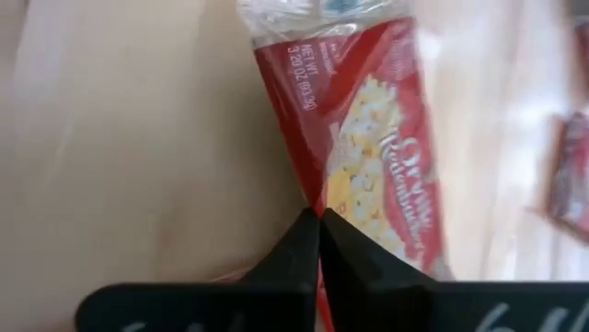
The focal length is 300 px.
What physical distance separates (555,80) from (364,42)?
259 mm

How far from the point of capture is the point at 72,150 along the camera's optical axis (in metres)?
0.090

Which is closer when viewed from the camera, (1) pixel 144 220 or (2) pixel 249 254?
(1) pixel 144 220

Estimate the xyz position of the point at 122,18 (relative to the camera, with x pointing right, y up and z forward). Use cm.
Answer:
(-5.5, 4.9, 9.6)

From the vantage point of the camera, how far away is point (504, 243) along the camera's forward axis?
0.753 ft

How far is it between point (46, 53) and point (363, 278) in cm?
10.6

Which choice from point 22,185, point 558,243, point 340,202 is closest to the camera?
point 22,185

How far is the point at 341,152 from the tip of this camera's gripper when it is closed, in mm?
28

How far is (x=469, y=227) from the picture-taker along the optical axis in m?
0.203

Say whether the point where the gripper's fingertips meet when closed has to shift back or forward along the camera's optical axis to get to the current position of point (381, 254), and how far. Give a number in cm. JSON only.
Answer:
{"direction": "back", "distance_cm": 4.0}

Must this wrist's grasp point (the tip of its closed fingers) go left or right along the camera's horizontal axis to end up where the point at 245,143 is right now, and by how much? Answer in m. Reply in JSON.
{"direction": "left", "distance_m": 0.029}

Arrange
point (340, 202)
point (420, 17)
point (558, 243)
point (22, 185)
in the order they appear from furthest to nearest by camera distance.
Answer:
point (558, 243)
point (420, 17)
point (340, 202)
point (22, 185)

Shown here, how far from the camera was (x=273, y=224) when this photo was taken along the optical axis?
0.126 metres

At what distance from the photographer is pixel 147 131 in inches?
3.96

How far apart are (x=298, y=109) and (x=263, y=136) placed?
0.027m

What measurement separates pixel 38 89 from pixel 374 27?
12.2 centimetres

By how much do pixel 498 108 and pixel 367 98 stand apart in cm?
15.6

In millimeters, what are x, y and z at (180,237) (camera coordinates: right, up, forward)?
(-40, -25, 107)

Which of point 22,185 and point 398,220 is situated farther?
point 398,220

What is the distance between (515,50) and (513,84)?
2.7 cm

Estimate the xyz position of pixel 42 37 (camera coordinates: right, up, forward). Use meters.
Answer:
(-0.073, 0.038, 0.086)

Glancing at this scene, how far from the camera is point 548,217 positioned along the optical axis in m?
0.271

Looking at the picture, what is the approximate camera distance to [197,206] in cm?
11.0

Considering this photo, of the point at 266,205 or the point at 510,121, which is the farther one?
the point at 510,121

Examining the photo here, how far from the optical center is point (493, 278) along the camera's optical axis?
22.2 centimetres

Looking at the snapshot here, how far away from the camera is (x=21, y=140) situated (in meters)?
0.084

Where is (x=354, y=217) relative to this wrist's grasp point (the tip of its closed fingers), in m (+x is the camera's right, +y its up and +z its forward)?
(0.016, -0.002, 0.016)
